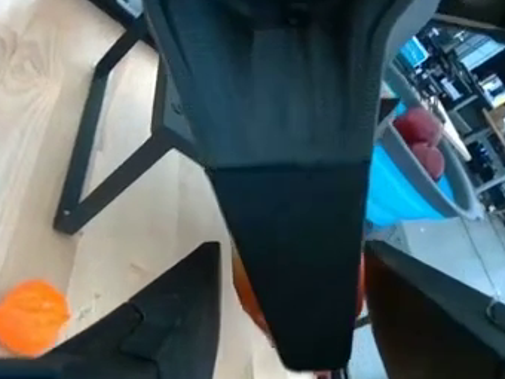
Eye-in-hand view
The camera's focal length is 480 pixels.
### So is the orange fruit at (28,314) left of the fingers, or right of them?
left

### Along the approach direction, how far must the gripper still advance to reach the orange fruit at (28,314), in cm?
13.5cm

